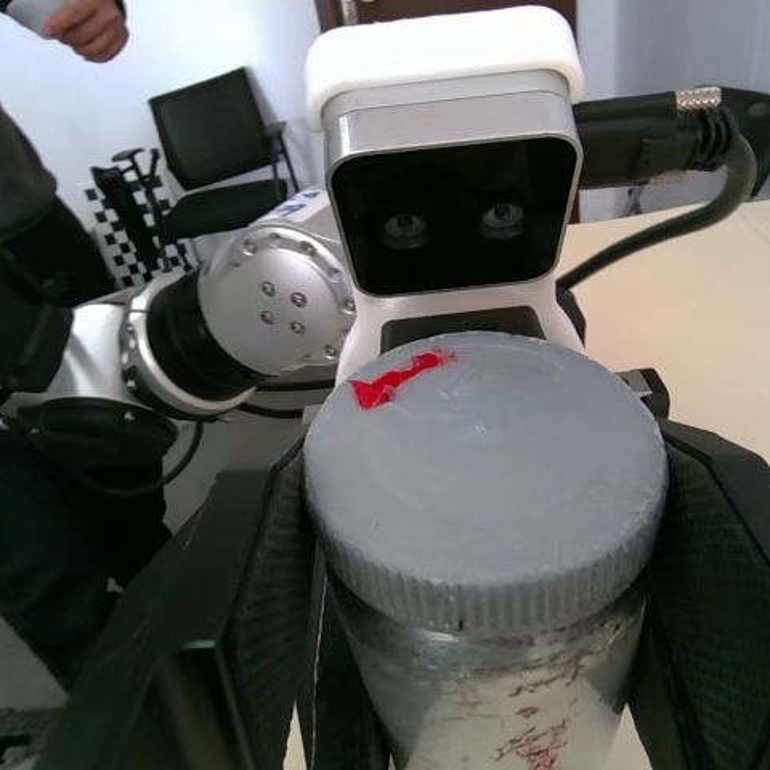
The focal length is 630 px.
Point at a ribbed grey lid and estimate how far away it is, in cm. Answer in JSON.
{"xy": [486, 501], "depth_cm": 7.2}
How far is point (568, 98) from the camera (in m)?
0.102
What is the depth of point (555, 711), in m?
0.076
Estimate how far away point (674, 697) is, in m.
0.078
